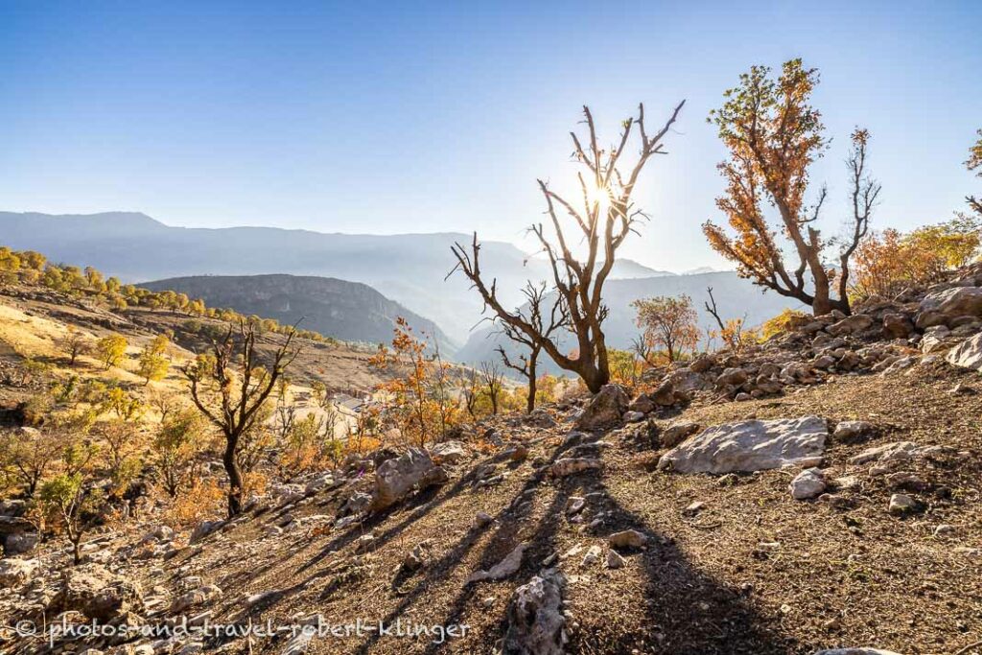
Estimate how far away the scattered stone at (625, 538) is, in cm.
348.0
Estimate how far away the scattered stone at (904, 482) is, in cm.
317.4
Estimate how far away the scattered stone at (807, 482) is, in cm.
349.0
